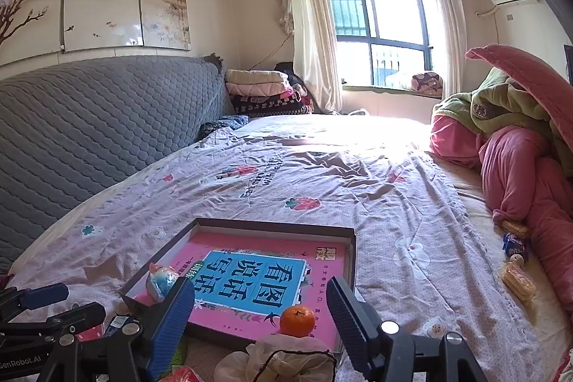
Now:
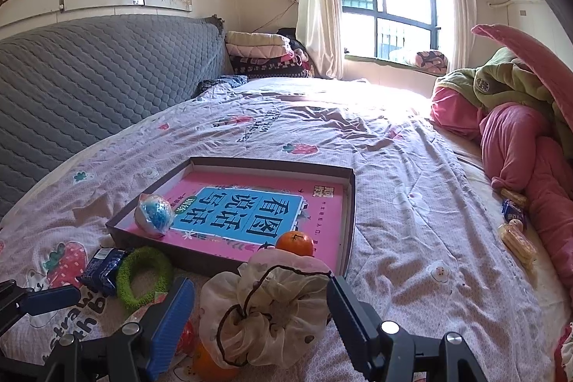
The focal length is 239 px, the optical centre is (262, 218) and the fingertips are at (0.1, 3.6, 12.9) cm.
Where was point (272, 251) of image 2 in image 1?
[276, 336]
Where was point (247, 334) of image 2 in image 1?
out of view
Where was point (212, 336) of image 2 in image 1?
out of view
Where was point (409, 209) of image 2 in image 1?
[409, 266]
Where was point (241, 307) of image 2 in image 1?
out of view
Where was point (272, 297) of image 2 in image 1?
[277, 372]
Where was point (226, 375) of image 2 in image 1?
out of view
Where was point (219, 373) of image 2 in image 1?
out of view
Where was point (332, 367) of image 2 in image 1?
out of view
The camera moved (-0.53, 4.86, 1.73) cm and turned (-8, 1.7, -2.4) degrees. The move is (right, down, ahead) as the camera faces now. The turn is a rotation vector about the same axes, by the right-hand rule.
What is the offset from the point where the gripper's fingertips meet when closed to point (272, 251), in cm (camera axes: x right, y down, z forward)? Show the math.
In image 1: (276, 336)
Lens distortion: too large to triangulate
Depth ~ 17.9 cm
Right of the camera = (x - centre x) * depth / focal length = (272 - 262) * 17.9 / 239 = 0.7 cm
Down from the camera = (y - centre y) * depth / focal length = (251 - 218) * 17.9 / 239 = 2.5 cm
Offset = (right, down, depth) - fingertips = (0.7, 2.5, 17.9) - (0.1, 3.6, 12.9) = (0.6, -1.1, 5.0) cm
Would closing now pinch that exact spot? no
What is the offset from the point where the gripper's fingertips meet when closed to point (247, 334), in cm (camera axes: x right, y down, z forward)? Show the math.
In image 1: out of view, so can't triangulate
Depth ~ 15.1 cm
Right of the camera ~ -1.0 cm
Down from the camera ~ 8.0 cm
Offset = (right, down, depth) - fingertips = (-1.0, 8.0, 15.1) - (0.1, 3.6, 12.9) = (-1.1, 4.4, 2.2) cm
Would closing now pinch that exact spot? no
